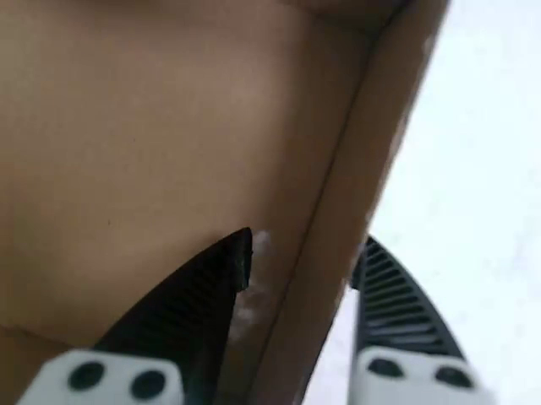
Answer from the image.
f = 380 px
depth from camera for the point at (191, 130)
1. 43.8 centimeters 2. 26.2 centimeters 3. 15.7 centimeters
3. 15.7 centimeters
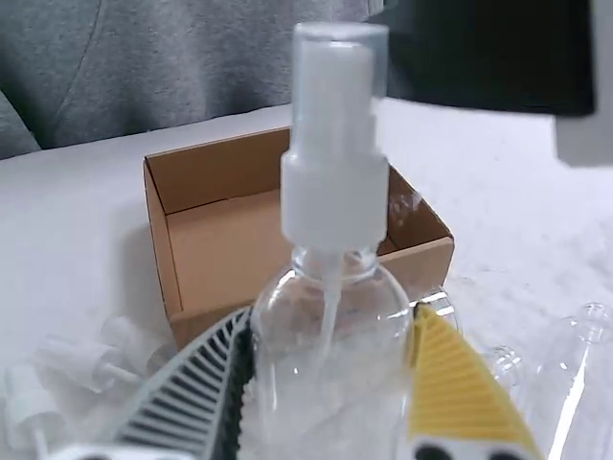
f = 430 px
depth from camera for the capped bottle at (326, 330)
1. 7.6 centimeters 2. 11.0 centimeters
2. 11.0 centimeters
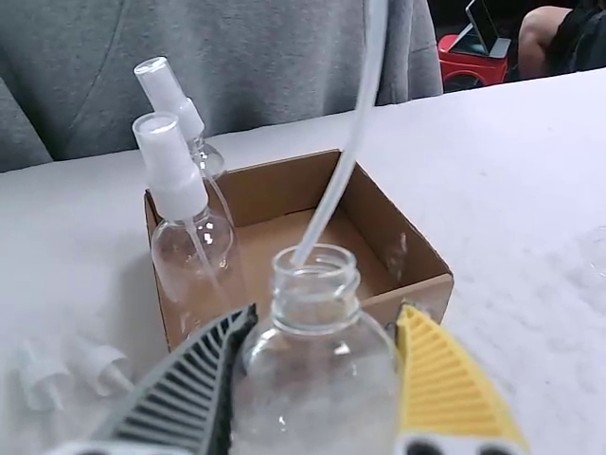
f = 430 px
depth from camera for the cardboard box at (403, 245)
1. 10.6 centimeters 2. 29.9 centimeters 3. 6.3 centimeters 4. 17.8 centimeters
2. 29.9 centimeters
